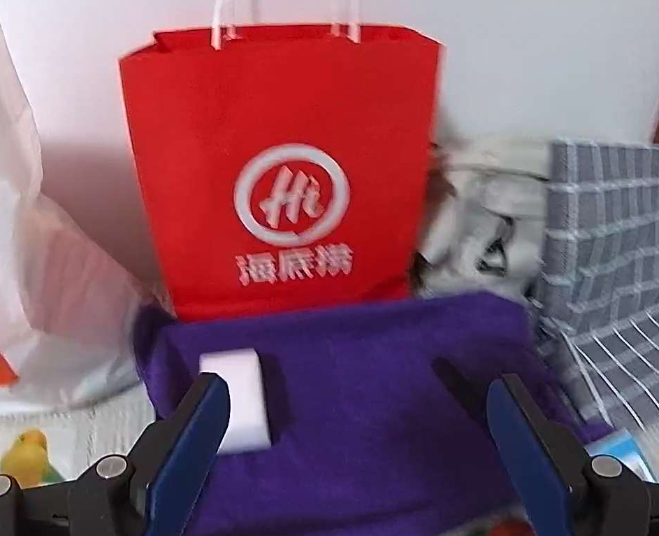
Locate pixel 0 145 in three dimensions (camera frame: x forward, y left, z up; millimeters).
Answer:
(187, 192, 70)

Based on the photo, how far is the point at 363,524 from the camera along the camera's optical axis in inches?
10.15

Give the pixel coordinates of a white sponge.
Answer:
(237, 398)

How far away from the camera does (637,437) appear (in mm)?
319

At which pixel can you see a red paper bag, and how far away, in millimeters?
(282, 174), 307 millimeters

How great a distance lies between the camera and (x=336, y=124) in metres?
0.292

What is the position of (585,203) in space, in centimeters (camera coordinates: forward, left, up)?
(33.6, -23.0, 5.8)

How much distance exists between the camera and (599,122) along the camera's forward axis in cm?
49.5

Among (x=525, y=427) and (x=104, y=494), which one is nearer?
(x=104, y=494)

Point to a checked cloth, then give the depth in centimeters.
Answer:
[618, 258], 37.8 centimeters

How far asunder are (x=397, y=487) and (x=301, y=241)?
21.0 cm

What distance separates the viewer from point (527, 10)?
379mm

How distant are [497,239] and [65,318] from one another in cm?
39.0

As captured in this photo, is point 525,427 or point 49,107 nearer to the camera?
point 525,427

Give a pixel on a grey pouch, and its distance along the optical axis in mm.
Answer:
(485, 216), 403 mm

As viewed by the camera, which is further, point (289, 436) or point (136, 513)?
point (289, 436)

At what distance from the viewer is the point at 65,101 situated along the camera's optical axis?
0.330 metres

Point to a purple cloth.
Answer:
(366, 412)

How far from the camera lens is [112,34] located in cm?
30.7

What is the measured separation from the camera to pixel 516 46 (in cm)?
40.5

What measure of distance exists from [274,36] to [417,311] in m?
0.288

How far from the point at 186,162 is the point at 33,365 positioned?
0.189 m
